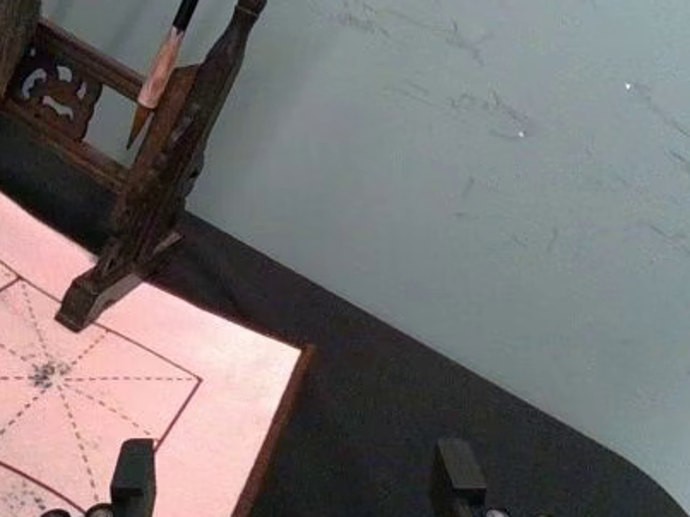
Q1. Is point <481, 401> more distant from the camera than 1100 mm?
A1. No.

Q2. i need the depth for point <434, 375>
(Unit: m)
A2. 0.438 m.

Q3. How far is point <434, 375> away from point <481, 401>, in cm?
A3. 3.5 cm.

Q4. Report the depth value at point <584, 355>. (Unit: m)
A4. 0.466 m.

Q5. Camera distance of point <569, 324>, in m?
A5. 0.460 m.

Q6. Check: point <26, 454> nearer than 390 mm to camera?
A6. Yes.

